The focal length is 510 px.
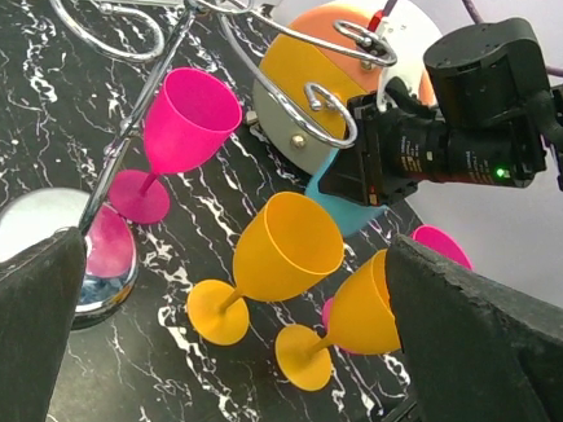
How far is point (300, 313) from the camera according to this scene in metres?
0.614

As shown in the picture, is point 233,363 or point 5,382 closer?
point 5,382

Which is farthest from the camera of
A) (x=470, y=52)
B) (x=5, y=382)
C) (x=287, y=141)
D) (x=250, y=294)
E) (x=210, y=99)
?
(x=287, y=141)

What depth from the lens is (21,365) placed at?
106mm

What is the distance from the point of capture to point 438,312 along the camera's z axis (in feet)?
0.366

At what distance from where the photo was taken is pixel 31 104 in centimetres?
55.6

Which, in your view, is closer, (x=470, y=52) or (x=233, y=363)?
(x=470, y=52)

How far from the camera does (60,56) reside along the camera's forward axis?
2.054 feet

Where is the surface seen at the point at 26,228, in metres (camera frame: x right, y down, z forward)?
(-0.235, 0.017, 0.449)

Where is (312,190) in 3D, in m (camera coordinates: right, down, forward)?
(0.033, -0.022, 0.552)

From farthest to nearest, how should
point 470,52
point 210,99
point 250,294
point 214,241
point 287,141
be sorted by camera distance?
point 287,141, point 214,241, point 210,99, point 250,294, point 470,52

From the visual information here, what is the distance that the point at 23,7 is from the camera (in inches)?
25.06

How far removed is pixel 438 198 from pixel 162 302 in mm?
575

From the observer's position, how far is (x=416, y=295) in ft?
0.411

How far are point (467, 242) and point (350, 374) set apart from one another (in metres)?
0.401

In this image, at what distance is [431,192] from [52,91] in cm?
64.9

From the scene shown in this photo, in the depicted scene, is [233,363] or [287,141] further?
[287,141]

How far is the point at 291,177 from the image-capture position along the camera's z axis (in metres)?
0.754

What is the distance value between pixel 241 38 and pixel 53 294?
85.3 cm

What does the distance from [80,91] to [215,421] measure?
41.7 cm

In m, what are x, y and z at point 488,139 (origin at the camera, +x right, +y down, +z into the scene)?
(0.148, -0.052, 0.374)

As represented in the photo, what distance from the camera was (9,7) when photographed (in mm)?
624

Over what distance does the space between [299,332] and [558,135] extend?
1.152 feet
